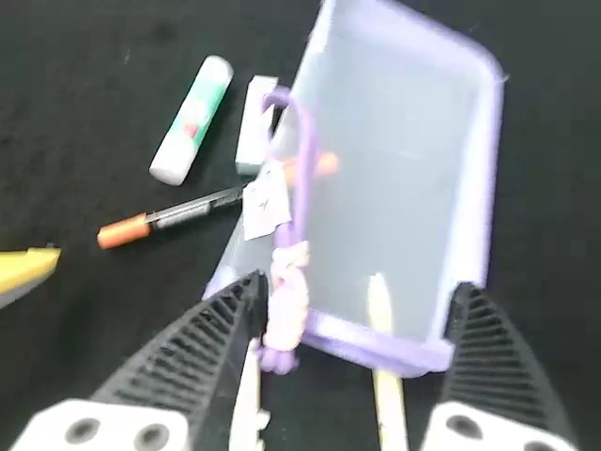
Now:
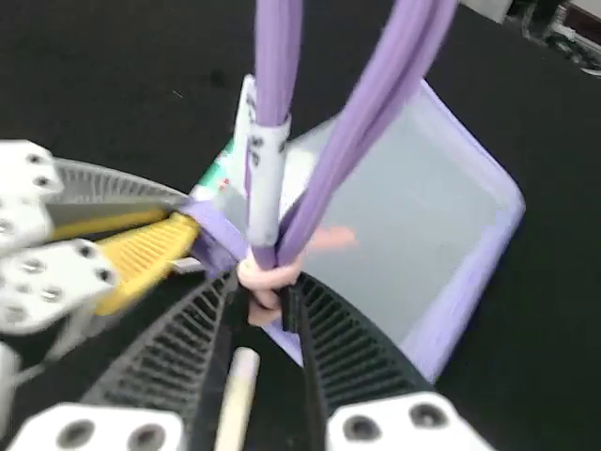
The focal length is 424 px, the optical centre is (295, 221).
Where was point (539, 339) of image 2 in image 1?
[552, 210]
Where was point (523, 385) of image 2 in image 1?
[543, 260]
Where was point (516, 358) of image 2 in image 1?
[530, 234]
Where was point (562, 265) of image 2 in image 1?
[563, 130]
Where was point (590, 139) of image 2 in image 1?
out of view
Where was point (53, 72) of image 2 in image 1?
out of view
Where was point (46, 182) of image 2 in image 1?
out of view
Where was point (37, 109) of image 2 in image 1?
out of view
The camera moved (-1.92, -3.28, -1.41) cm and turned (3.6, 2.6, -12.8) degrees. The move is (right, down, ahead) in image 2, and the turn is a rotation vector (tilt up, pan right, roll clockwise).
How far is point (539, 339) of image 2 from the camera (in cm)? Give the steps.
Match in image 1: (552, 210)
Lens distortion: small
Corrected for the turn = (552, 210) rotated by (-3.6, -2.6, 12.8) degrees = (521, 290)
Shift in y = 290 - 339 = -49 px
Pixels from centre = 290 - 221 = 69 px
Depth = (focal length * move down - pixels from centre * move ahead) / shift = (424 * (-3.28) - 69 * (-1.41)) / (-49) = (-1390.72 - (-97.29)) / (-49) = -1293.43 / (-49) = 26.4 cm
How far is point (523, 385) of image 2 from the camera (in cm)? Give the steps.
Match in image 1: (543, 260)
Lens distortion: small
Corrected for the turn = (543, 260) rotated by (-3.6, -2.6, 12.8) degrees = (503, 337)
Shift in y = 337 - 385 = -48 px
Pixels from centre = 337 - 221 = 116 px
Depth = (focal length * move down - pixels from centre * move ahead) / shift = (424 * (-3.28) - 116 * (-1.41)) / (-48) = (-1390.72 - (-163.56)) / (-48) = -1227.16 / (-48) = 25.6 cm
